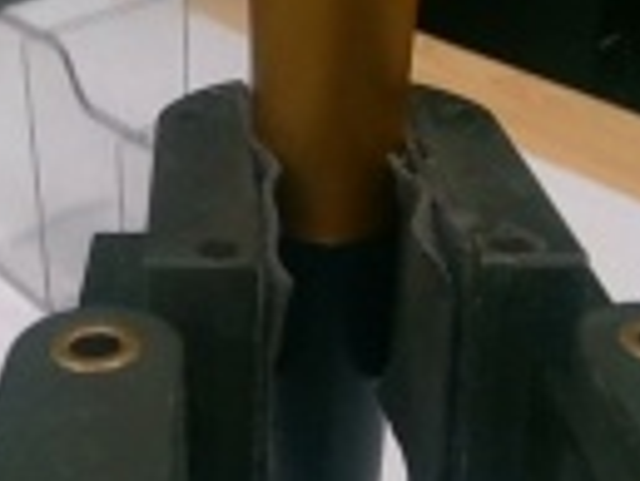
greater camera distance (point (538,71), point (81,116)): point (538,71)
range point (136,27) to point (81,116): 5 centimeters
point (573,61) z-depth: 165 centimeters
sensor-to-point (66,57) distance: 28 centimeters
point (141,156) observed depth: 27 centimeters
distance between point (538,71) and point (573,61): 6 centimeters
